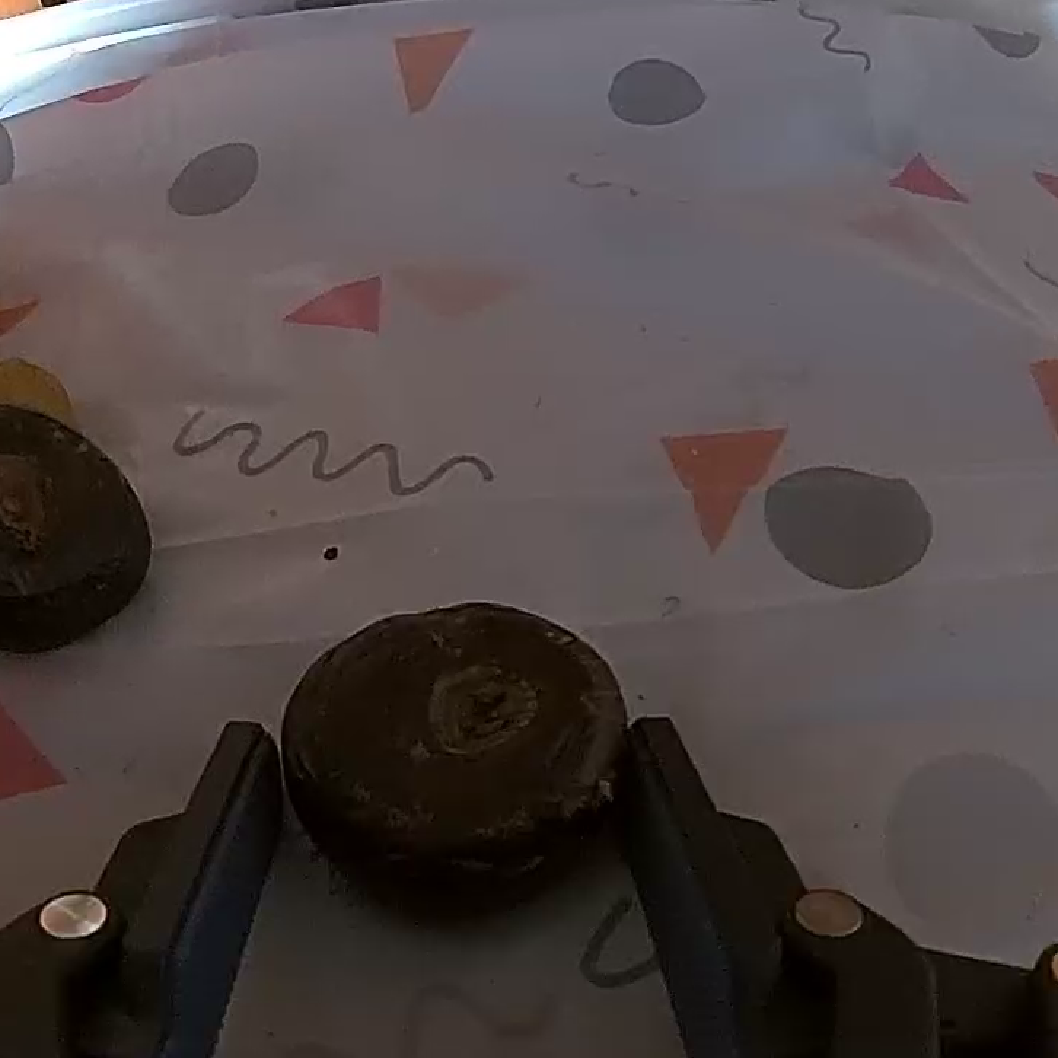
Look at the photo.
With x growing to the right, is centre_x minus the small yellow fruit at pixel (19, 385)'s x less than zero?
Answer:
no
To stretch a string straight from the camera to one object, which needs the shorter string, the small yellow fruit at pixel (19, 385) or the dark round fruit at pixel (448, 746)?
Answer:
the dark round fruit
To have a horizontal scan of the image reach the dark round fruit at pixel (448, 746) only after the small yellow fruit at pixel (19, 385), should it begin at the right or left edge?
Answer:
left
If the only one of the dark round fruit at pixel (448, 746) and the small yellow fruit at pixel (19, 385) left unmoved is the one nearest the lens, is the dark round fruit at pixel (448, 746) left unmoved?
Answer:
yes
